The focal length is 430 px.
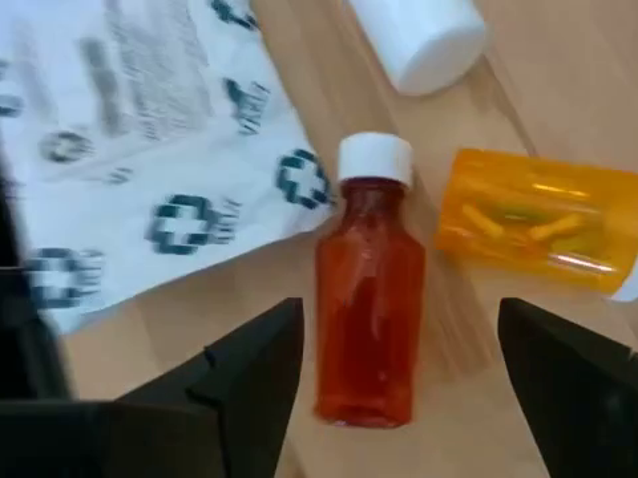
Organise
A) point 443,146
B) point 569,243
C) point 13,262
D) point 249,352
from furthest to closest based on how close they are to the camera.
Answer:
point 13,262 → point 443,146 → point 569,243 → point 249,352

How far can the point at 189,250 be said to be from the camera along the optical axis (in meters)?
0.16

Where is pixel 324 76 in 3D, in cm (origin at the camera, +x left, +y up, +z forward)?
(-0.3, 7.8, 20.6)

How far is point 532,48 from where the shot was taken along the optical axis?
0.591 ft

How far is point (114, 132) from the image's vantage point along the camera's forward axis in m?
0.17

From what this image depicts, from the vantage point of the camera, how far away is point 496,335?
0.560 feet

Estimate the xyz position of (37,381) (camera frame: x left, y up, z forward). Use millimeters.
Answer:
(142, -72, 229)

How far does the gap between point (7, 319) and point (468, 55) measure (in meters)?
0.26

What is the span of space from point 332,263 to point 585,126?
0.399 ft

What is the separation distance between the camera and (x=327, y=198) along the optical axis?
6.65 inches

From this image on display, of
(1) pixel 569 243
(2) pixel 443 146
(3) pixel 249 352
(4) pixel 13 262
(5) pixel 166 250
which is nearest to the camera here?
(3) pixel 249 352

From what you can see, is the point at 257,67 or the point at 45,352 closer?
the point at 257,67

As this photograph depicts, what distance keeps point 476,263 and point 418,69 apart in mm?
82

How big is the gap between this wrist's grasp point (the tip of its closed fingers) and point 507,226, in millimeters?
61

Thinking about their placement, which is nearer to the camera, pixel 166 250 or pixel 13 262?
pixel 166 250

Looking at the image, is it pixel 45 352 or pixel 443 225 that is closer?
pixel 443 225

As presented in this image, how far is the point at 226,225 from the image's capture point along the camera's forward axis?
15.8 cm

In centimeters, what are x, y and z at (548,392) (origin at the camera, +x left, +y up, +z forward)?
(-4.3, -2.9, 7.6)

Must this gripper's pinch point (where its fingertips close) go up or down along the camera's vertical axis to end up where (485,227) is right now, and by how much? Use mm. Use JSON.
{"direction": "up", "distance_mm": 23}

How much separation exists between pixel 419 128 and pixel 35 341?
0.22 meters

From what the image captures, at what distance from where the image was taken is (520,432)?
164mm

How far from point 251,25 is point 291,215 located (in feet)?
0.29

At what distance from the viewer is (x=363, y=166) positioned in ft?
0.52

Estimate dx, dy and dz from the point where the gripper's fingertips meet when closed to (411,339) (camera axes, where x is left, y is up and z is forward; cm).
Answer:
(-1.3, -1.8, 4.6)

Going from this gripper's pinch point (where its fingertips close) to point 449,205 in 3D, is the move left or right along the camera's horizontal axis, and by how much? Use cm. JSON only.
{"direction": "right", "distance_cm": 2.6}

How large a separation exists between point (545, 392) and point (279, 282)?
0.14 metres

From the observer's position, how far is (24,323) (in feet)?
0.77
